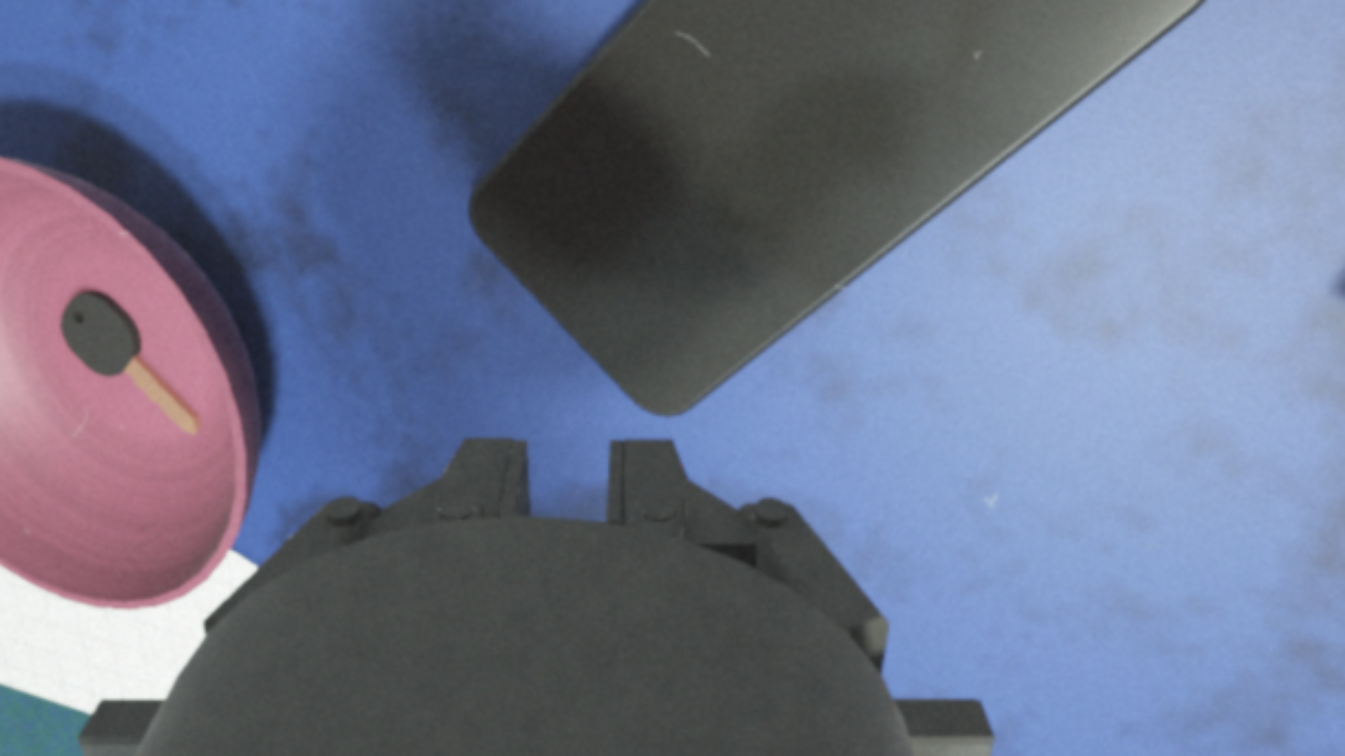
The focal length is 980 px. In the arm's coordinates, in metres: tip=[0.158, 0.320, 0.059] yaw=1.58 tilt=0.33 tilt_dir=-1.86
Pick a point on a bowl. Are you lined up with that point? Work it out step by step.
Bowl: at (69, 429)
Where the gripper would land: (702, 304)
Offset right in the picture ~ -0.207 m
Offset up in the picture ~ -0.072 m
Picture right, in the arm's axes = (cos(yaw), sin(yaw)) = (cos(1.58), sin(1.58)) = (-0.009, 1.000)
Picture up, in the arm's axes = (-sin(yaw), cos(yaw)) = (-1.000, -0.009)
Move = offset right * picture right + offset up * picture up = -0.207 * (-0.009, 1.000) + (-0.072) * (-1.000, -0.009) = (0.074, -0.206) m
Goal = tip + move = (0.158, 0.320) + (0.074, -0.206) = (0.232, 0.114) m
Distance to move = sqrt(0.074**2 + (-0.206)**2) = 0.219 m
Lined up (within 0.02 m)? 0.219 >= 0.02, so no
